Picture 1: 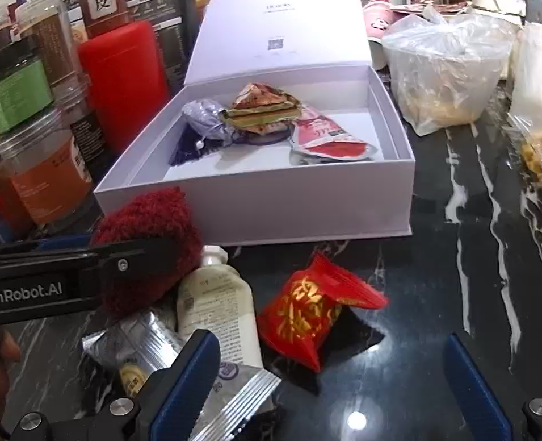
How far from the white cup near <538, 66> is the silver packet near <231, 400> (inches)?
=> 15.7
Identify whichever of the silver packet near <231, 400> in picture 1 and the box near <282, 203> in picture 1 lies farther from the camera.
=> box
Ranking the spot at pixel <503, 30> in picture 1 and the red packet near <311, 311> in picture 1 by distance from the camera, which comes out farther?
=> spot at pixel <503, 30> in picture 1
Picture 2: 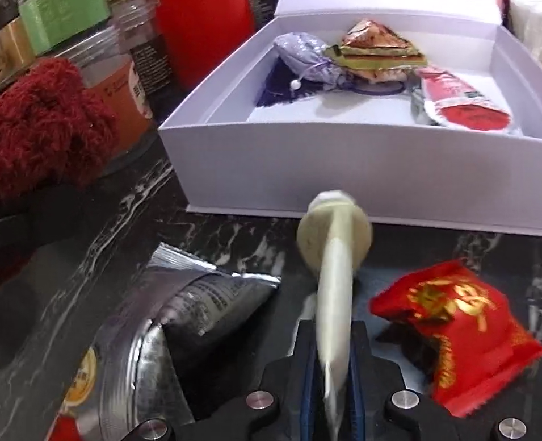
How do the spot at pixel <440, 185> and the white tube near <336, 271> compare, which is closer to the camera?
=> white tube near <336, 271>
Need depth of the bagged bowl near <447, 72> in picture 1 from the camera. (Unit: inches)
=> 11.2
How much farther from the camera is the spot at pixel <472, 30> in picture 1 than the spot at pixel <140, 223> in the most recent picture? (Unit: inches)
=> 3.0
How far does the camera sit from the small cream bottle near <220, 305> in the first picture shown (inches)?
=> 7.2
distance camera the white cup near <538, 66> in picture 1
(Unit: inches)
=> 10.2
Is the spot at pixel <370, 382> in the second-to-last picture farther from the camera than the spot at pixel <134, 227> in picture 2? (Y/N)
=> N
